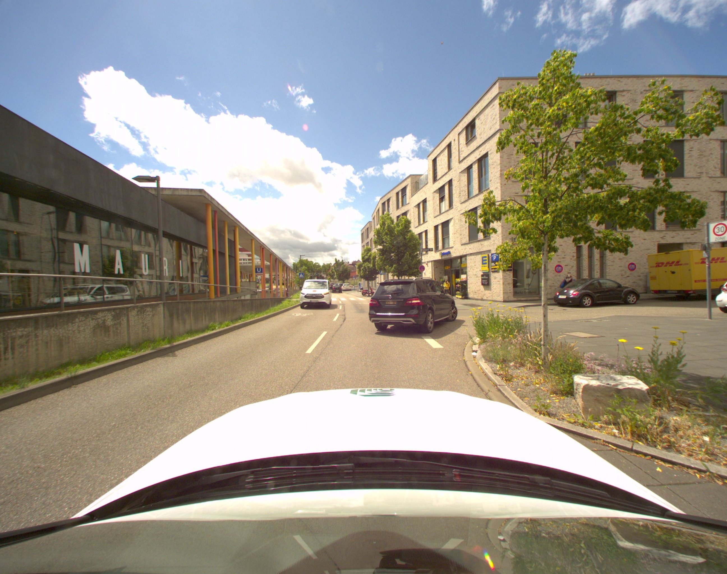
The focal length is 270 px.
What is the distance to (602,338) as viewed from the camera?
642 centimetres

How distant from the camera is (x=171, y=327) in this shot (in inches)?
294

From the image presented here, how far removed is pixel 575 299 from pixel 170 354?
56.1ft

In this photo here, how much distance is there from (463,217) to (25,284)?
11.7 meters

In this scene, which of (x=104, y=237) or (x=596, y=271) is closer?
(x=596, y=271)

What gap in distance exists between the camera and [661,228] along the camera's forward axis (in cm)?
1809

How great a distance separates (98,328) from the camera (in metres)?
5.52

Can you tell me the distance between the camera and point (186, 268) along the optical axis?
49.2 feet

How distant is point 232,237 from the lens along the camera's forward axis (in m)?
26.0

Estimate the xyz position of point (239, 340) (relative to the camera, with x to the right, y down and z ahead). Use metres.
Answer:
(-3.65, 1.53, 7.68)

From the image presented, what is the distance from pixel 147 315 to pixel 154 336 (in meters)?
0.55

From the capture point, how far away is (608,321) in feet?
29.3

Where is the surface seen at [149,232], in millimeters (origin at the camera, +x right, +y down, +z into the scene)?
(-9493, -2252, 11780)

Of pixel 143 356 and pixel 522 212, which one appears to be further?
pixel 143 356

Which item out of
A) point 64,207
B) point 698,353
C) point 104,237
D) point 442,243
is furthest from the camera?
point 104,237

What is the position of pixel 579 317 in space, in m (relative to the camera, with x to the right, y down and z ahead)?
(8.36, 1.26, 10.75)

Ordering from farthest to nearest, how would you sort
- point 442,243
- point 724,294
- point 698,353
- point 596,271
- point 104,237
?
1. point 104,237
2. point 442,243
3. point 596,271
4. point 724,294
5. point 698,353

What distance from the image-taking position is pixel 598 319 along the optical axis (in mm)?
9837

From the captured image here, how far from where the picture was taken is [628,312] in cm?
1157

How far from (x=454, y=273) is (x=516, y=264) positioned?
25.1 ft

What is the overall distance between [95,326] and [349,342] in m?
5.38

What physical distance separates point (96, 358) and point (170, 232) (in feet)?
29.7

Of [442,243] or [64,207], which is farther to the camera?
[442,243]
